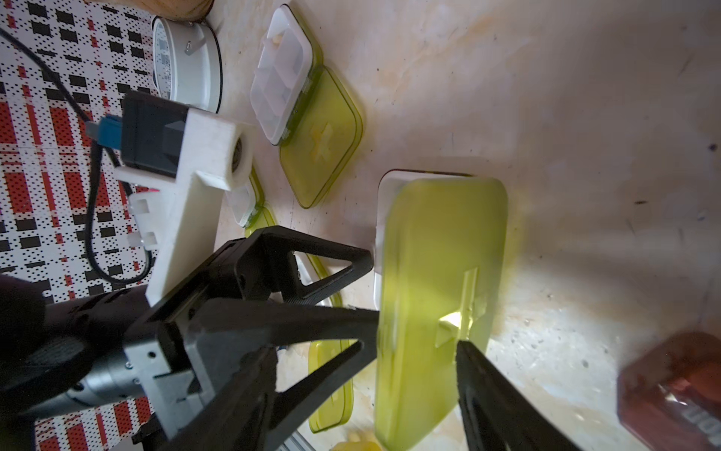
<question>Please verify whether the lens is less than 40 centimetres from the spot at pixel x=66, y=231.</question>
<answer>No.</answer>
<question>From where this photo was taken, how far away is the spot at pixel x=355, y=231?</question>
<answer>20.6 centimetres.</answer>
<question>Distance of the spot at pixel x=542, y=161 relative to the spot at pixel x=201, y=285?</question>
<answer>17.4 centimetres.</answer>
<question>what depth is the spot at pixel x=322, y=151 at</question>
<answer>21.8 centimetres.</answer>
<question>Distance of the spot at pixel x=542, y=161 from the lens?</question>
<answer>11.6 centimetres.</answer>
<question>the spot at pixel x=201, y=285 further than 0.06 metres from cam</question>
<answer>Yes.</answer>
